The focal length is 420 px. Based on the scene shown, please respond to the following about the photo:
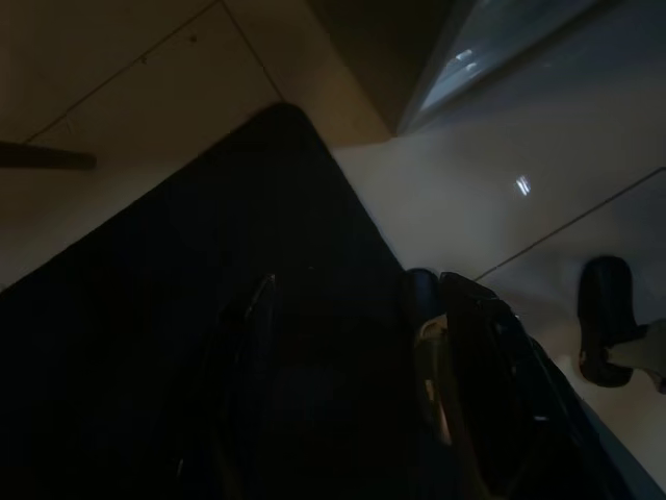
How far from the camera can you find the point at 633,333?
535 mm

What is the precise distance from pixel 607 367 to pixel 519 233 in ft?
0.758

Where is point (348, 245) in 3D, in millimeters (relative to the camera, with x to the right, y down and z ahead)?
(23, -10, 639)

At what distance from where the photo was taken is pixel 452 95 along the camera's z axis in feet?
1.745

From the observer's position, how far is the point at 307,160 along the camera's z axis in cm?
63.0

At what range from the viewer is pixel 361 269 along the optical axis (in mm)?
644

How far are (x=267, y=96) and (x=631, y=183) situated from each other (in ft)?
1.797

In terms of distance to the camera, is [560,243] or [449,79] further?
[560,243]

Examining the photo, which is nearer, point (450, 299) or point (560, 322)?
point (450, 299)

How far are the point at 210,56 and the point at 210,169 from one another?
0.172 meters

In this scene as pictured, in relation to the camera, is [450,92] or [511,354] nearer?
[511,354]

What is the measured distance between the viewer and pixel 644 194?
1.946ft

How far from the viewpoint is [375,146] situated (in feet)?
2.047

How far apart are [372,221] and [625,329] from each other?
387 mm

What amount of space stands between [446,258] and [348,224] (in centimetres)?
16.0

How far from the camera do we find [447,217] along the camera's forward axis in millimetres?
628

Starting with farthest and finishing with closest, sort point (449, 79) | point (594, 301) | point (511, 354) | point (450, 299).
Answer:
point (594, 301)
point (449, 79)
point (450, 299)
point (511, 354)

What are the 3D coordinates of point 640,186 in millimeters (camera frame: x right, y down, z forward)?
(443, -94, 593)

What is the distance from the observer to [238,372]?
74 millimetres

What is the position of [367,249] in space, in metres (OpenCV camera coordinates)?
(0.053, -0.004, 0.638)

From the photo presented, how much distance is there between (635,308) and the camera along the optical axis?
614 millimetres

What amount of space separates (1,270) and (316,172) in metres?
0.603

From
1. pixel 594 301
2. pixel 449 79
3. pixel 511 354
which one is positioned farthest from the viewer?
pixel 594 301
